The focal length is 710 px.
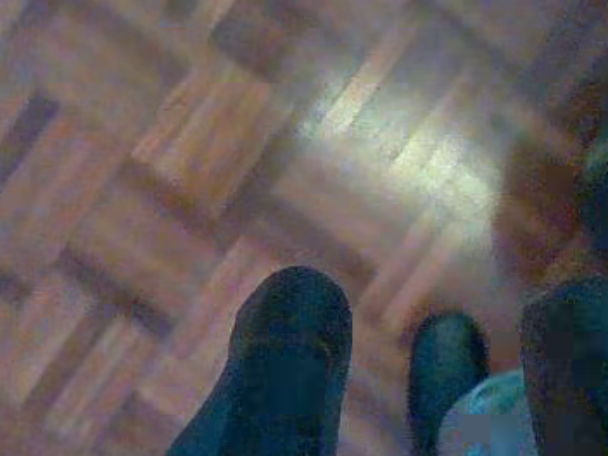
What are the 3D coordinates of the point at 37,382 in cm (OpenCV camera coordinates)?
(-23.3, 13.7, 63.0)

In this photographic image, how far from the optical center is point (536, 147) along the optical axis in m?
0.605

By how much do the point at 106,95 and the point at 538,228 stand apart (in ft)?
1.296

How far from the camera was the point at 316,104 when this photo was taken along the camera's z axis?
617 mm

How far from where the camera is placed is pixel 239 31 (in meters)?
0.622

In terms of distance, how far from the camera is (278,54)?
620mm

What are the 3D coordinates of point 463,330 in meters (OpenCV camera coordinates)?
(0.137, 0.089, 0.583)

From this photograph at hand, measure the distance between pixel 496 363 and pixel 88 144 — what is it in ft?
1.334

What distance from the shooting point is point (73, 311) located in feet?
2.060

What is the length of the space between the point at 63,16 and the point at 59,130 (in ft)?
0.319

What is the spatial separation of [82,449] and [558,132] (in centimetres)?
50.9

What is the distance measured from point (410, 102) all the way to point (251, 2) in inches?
6.36

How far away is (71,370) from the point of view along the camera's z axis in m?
0.628

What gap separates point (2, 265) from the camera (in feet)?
2.077

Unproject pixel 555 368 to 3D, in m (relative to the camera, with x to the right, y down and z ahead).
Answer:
(0.031, 0.018, 0.083)

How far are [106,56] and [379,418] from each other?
1.298 ft

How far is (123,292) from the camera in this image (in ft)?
2.051

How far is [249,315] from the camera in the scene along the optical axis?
0.304 feet
